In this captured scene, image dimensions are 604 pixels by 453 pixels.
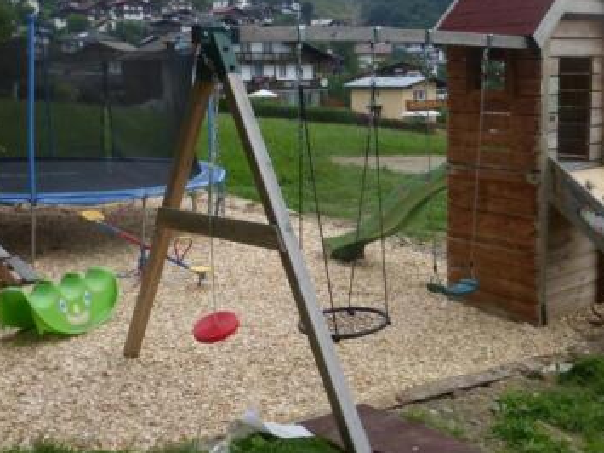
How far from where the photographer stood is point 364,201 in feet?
38.2

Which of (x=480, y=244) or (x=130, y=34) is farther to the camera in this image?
(x=130, y=34)

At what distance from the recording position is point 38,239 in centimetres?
933

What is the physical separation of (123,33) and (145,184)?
62189 millimetres

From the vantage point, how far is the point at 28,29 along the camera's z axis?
8872 mm

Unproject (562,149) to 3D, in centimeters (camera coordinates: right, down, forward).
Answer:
(209, -62, 674)

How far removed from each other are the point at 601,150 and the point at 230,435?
400 cm

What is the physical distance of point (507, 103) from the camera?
617 cm

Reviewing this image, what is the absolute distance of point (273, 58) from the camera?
4.79 m

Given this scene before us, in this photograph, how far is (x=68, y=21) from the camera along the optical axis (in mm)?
78775

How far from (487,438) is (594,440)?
511 millimetres

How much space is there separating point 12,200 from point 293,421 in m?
4.86

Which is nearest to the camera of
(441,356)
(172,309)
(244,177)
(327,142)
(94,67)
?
(441,356)

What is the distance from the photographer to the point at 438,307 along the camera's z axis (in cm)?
671

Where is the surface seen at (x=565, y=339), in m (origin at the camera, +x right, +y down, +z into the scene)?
(1.85, 0.79, 5.88)

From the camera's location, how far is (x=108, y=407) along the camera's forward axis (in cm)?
460

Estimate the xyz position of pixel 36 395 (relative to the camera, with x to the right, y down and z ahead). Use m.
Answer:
(-1.43, 0.92, 4.78)

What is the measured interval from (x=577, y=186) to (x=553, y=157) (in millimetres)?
364

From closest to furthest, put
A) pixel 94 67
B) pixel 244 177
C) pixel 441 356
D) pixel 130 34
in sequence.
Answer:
pixel 441 356 → pixel 94 67 → pixel 244 177 → pixel 130 34

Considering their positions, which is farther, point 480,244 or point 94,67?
point 94,67

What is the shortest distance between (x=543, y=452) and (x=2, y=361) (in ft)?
10.9

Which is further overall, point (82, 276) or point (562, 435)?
point (82, 276)

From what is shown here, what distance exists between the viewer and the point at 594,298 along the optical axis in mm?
6655
